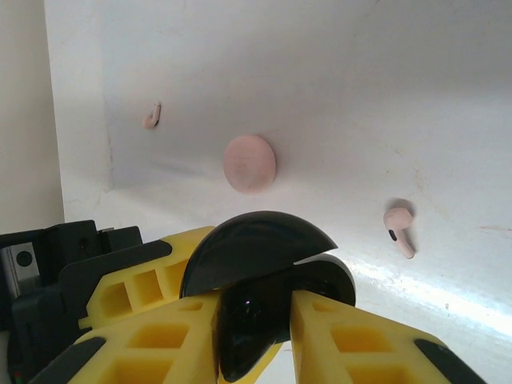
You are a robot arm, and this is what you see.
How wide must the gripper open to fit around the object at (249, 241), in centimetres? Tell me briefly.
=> 1.8 cm
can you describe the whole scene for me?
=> a gripper with yellow fingers is holding a glossy black rounded object over a white surface. two small pink earbuds and a pink round disc are spread out on the surface.
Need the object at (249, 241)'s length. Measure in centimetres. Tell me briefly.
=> Roughly 3.7 cm at its longest.
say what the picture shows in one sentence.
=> yellow gripper fingers hold a shiny black object above a white surface with a pink disc and two pink earbuds on it.
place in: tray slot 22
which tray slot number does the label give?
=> slot 22
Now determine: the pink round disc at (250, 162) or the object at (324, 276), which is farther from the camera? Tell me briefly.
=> Farther: the pink round disc
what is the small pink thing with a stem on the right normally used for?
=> listening to audio
